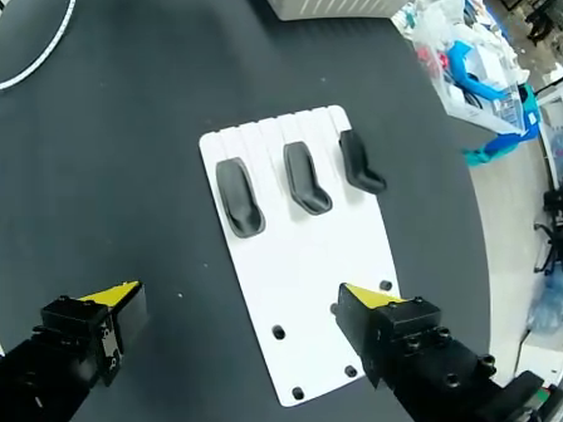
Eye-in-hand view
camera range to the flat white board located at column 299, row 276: 10 in
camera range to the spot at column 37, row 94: 8 in
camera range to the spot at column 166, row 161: 9 in
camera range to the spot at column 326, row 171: 10 in
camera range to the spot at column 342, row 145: 10 in
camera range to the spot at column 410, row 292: 11 in
